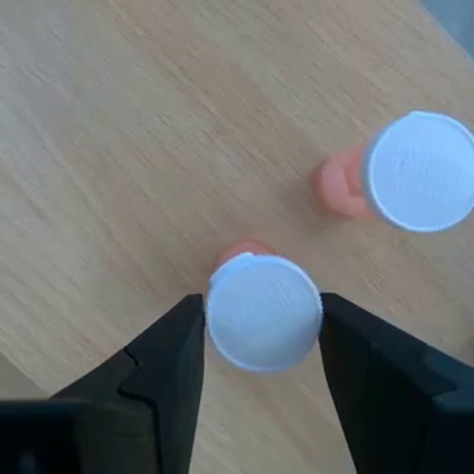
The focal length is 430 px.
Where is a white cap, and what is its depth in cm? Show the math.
Pixel: (424, 159)
Edges: (424, 112), (424, 231)
Span in pixels = 231 − 112 = 119 px
Physical span ≈ 2.6 cm
Depth = focal length × physical span / span in pixels = 430 × 2.6 / 119 = 9.4 cm
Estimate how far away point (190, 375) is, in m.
0.081
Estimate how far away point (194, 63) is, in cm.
14.7
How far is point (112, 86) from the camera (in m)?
0.147
